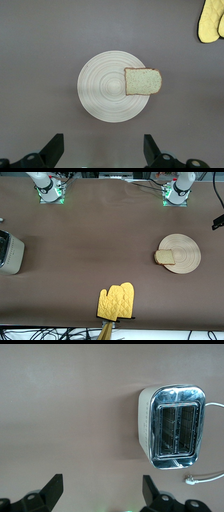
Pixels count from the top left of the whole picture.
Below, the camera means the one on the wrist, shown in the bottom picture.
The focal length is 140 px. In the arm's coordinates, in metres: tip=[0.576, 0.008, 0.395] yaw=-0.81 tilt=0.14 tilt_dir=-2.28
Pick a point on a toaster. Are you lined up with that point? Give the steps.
Toaster: at (175, 432)
Going straight down, the gripper lands at: (107, 418)
Error right in the image ≈ 0.193 m
Error up in the image ≈ -0.008 m
Image right, in the arm's axes = (cos(yaw), sin(yaw)) = (cos(-0.81), sin(-0.81)) = (0.689, -0.724)
Image up, in the arm's axes = (-sin(yaw), cos(yaw)) = (0.724, 0.689)
Move = error right × image right + error up × image up = 0.193 × (0.689, -0.724) + (-0.008) × (0.724, 0.689) = (0.127, -0.145) m
Goal = tip + move = (0.576, 0.008) + (0.127, -0.145) = (0.703, -0.137) m
Length of the move = √(0.127² + (-0.145)²) = 0.193 m
Lined up (within 0.02 m)? 0.193 ≥ 0.02, so no
